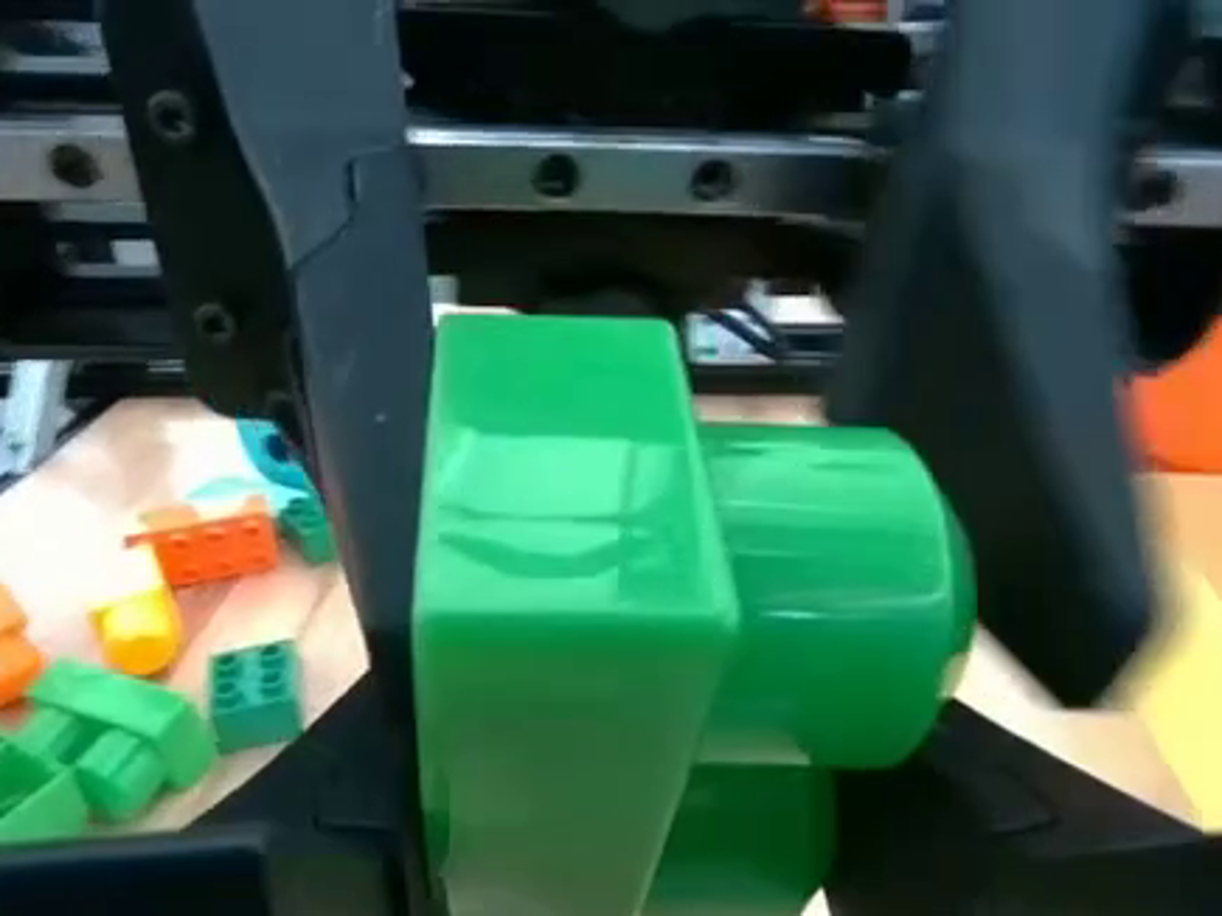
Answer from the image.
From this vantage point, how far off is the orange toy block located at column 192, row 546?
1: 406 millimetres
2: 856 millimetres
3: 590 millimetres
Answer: 1
